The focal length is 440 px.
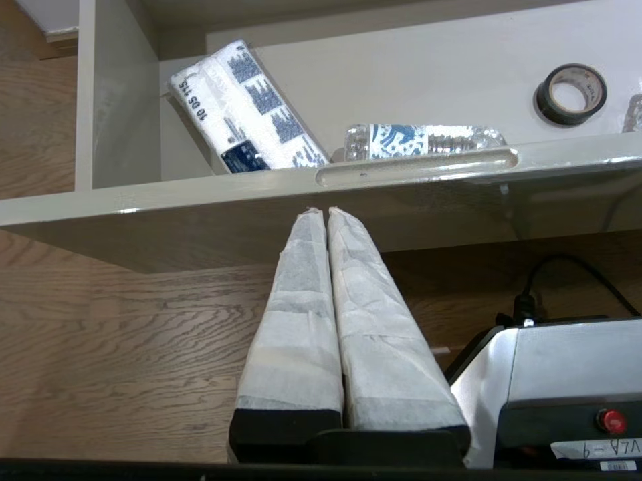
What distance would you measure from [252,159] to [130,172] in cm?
12.1

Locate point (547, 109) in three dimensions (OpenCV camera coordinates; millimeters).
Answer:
(244, -142, 491)

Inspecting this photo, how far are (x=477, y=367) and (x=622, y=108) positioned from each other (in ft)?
1.140

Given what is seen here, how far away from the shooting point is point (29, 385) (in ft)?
2.668

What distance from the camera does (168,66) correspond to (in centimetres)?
51.9

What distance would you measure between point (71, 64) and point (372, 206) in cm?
100.0

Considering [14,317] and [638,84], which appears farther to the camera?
[14,317]

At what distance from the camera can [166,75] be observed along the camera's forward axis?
0.516 metres

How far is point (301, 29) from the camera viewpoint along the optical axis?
52.9 centimetres

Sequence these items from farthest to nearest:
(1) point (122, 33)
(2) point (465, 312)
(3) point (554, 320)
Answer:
(2) point (465, 312)
(3) point (554, 320)
(1) point (122, 33)

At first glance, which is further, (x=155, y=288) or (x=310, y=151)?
(x=155, y=288)

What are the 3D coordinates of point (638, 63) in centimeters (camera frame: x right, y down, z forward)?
(35.7, -20.1, 52.1)

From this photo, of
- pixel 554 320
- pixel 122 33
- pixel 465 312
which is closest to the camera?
pixel 122 33

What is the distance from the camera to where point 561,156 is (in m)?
0.265

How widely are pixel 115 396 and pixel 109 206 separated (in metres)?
0.685

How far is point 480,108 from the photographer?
1.671 ft

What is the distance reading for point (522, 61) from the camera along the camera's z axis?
20.55 inches

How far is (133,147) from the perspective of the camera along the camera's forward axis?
0.412 meters

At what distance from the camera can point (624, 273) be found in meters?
0.845

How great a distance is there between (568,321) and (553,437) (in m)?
0.151

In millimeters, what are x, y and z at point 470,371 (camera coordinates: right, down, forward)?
(195, 173, 586)

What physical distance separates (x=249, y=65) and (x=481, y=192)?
0.309m
